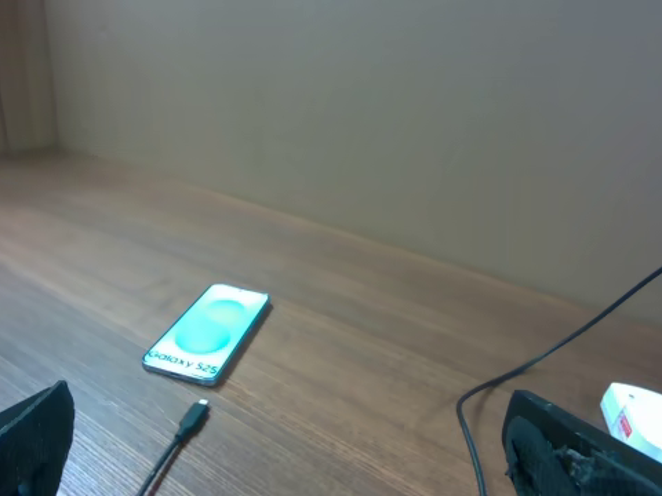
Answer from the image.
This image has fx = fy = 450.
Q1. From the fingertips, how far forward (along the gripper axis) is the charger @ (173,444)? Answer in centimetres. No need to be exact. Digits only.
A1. 15

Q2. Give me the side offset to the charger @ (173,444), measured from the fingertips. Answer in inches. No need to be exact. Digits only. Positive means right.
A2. -3

